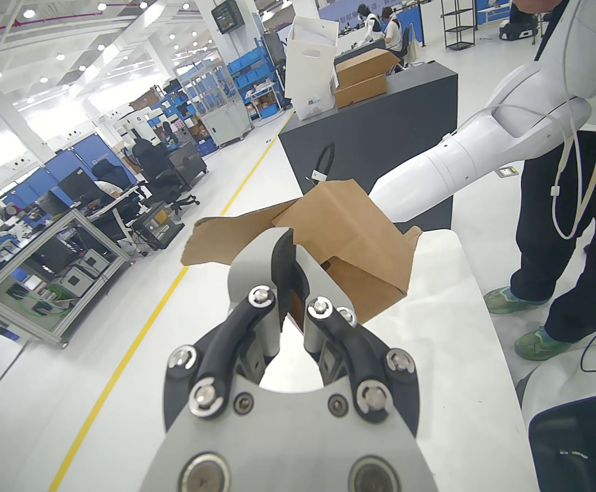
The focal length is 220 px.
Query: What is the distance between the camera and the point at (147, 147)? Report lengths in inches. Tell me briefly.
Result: The distance from the camera to the point at (147, 147) is 131.2 inches.
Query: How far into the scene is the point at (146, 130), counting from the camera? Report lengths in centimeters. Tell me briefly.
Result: The distance from the camera to the point at (146, 130) is 376.6 centimeters.
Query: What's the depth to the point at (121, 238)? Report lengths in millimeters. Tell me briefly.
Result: The point at (121, 238) sits 2796 millimeters from the camera.
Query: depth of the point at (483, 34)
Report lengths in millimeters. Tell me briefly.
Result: The camera is separated from the point at (483, 34) by 4252 millimeters.
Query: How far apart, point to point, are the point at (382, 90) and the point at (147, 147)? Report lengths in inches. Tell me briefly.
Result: The real-world distance between the point at (382, 90) and the point at (147, 147) is approximately 144.9 inches.
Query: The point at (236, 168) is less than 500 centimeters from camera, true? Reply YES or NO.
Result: YES
